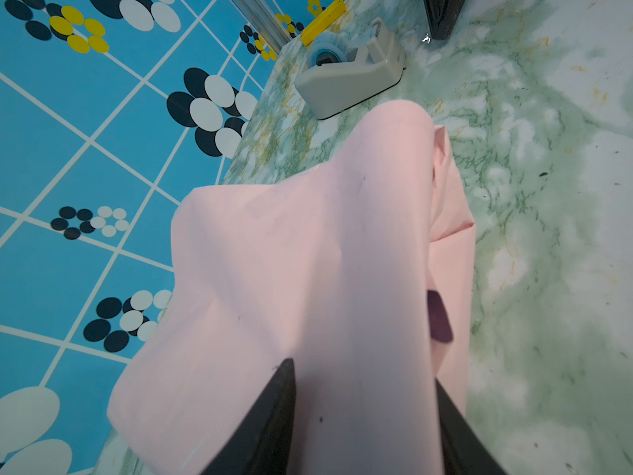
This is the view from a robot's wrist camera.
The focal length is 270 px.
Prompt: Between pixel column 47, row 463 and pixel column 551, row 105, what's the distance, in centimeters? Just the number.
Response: 56.3

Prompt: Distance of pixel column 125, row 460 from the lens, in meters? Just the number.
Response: 0.301

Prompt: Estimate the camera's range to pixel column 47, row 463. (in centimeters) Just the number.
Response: 34.2

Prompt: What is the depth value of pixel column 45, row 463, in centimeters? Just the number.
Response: 34.0

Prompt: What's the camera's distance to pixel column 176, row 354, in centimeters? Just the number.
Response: 15.3

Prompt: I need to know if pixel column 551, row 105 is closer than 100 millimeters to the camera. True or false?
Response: false

